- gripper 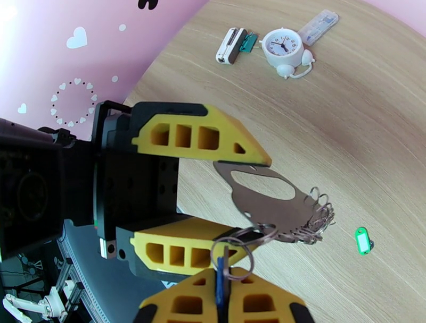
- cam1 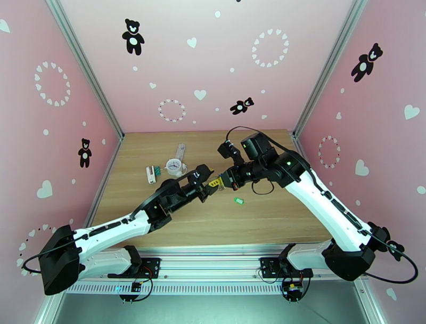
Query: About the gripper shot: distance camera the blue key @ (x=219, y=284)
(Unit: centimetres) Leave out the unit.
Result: 7.3
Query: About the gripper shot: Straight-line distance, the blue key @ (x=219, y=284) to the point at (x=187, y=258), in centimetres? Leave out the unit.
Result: 3.4
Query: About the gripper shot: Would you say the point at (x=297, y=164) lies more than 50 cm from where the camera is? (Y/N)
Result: N
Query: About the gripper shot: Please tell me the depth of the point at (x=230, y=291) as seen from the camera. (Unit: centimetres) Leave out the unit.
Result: 7.1
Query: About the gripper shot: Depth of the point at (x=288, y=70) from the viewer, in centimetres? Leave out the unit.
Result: 39.9
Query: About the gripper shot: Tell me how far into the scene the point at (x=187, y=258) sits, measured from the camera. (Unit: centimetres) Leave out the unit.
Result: 10.2
